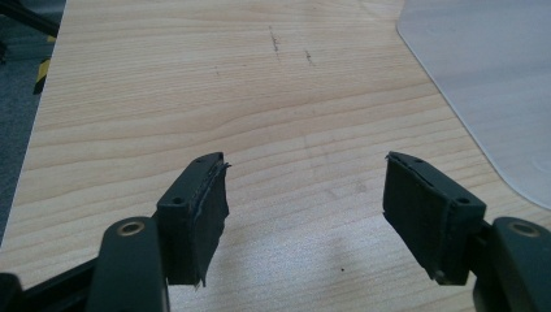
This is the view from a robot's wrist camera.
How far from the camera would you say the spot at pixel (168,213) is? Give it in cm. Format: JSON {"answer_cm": 6.7}
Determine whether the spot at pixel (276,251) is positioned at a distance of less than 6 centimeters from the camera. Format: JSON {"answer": false}
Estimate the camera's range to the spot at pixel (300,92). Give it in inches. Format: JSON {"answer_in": 7.0}
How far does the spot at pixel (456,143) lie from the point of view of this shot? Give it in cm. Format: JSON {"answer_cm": 16.1}
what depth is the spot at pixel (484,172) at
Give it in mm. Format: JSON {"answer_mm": 152}
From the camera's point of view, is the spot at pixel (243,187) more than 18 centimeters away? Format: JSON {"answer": false}
